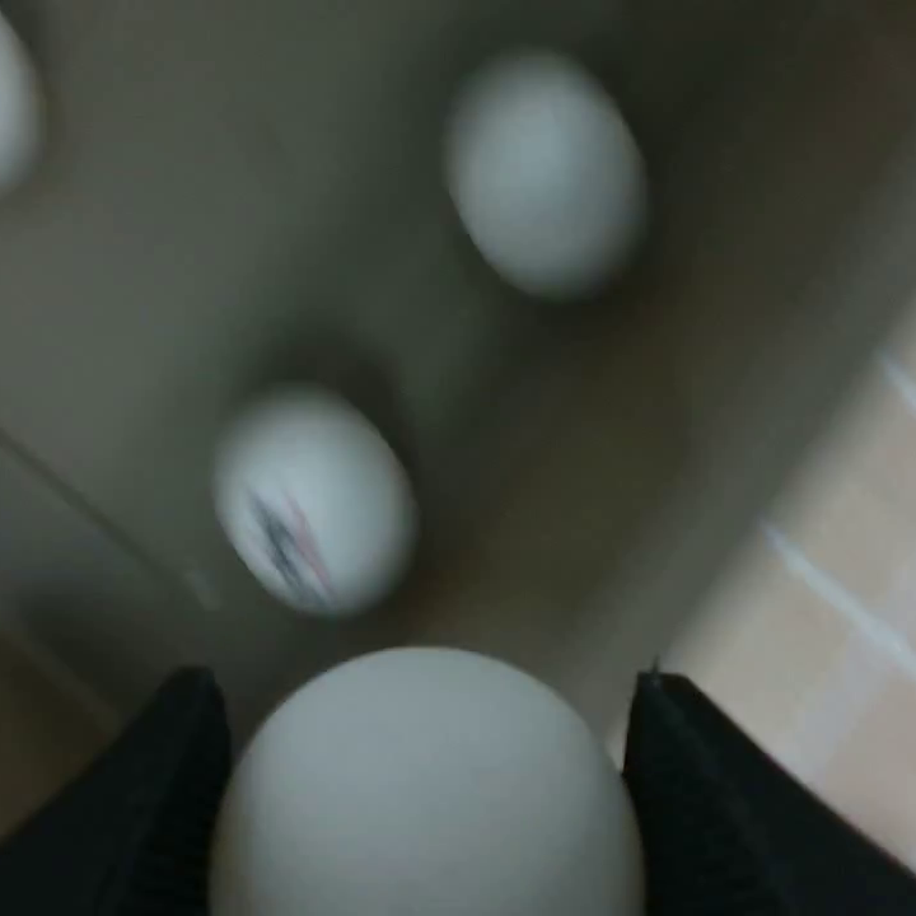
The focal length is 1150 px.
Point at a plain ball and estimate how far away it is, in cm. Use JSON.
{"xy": [429, 799], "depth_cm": 9.3}
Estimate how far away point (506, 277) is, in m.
0.258
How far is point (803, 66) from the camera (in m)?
0.258
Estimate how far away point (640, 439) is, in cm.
21.6
